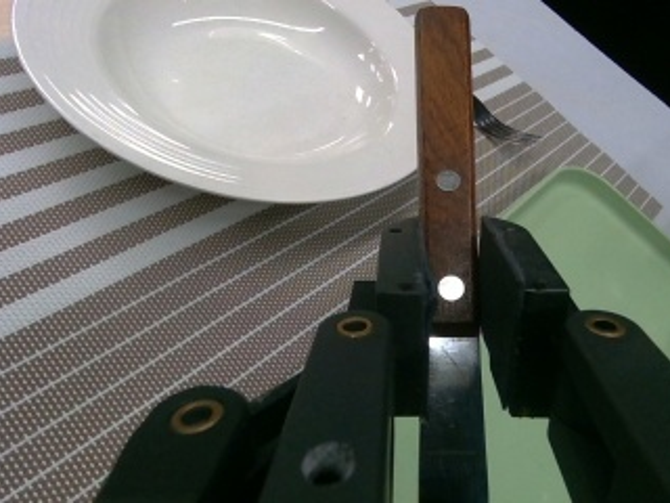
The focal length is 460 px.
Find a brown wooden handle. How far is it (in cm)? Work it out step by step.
Pixel: (444, 133)
Edges: (422, 165), (474, 163)
Span in pixels = √((474 − 422)² + (165 − 163)²) = 52 px
Physical span ≈ 1.2 cm
Depth = focal length × physical span ÷ span in pixels = 460 × 1.2 ÷ 52 = 10.6 cm
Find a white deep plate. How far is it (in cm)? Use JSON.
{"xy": [248, 95], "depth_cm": 25.4}
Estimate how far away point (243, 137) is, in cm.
23.7
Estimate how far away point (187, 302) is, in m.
0.191
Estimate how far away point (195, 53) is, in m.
0.257
